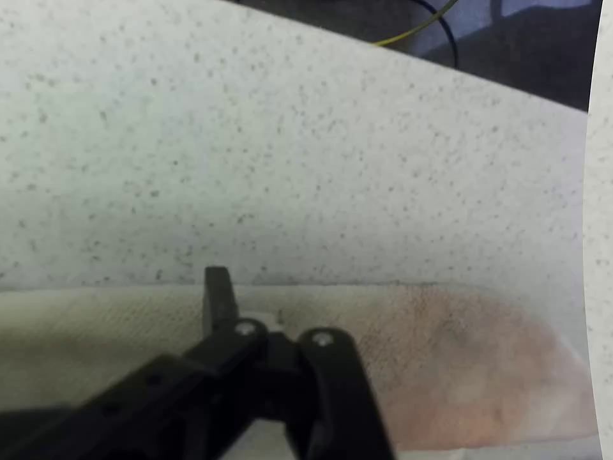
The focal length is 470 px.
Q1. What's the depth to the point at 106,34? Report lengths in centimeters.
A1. 16.2 cm

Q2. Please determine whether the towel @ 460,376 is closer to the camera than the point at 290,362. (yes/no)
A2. No

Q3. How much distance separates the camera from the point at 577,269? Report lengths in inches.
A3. 6.9 in

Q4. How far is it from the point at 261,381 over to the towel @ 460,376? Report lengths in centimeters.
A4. 9.9 cm

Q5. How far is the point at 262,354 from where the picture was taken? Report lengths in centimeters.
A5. 11.2 cm

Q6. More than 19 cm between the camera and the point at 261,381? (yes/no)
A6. No

